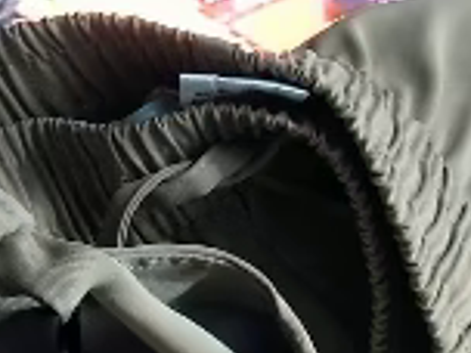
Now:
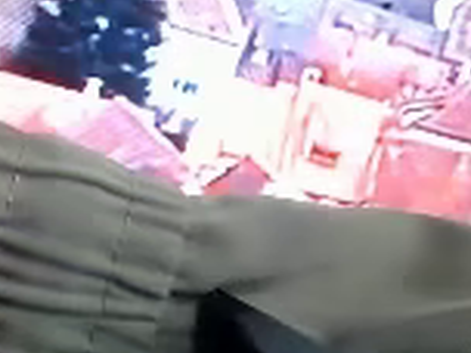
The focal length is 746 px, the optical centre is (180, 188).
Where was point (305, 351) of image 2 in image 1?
on the gripper
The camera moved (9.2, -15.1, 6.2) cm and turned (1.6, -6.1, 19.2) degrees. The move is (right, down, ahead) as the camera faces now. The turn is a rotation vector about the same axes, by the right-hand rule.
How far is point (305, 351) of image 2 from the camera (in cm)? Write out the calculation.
Match in image 1: it moves with the camera, so can't triangulate
Depth by eye ~ 13.1 cm
